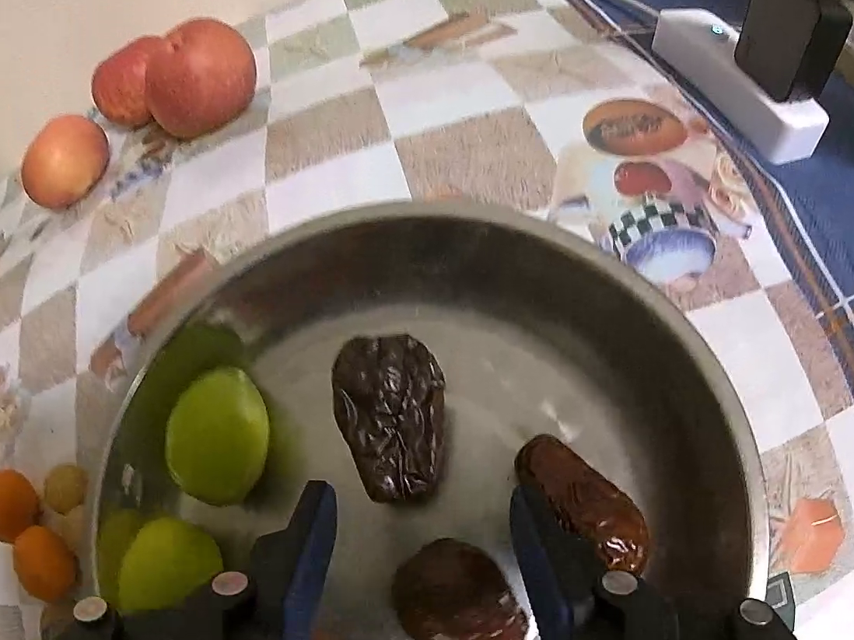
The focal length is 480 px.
Which half of the photo, left or right, would you crop off to get rid of the white power strip?
Answer: Right.
Which of the dark wrinkled date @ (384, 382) or the white power strip sits with a smaller gap to the image's upper border?
Answer: The white power strip.
Pulling the white power strip toward the side edge of the photo it's farthest from: left or right?
Answer: Left.
